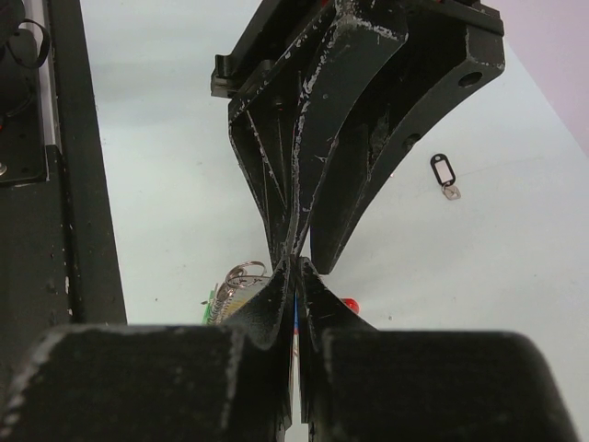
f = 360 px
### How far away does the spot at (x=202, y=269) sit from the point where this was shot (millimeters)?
353 millimeters.

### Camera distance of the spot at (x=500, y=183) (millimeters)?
502 millimeters.

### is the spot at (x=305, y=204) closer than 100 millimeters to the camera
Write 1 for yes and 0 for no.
0

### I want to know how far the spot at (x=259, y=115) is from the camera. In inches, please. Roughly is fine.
6 inches.

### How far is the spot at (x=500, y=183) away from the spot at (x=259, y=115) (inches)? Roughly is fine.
18 inches.

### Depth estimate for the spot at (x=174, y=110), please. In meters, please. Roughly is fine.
0.42 meters.

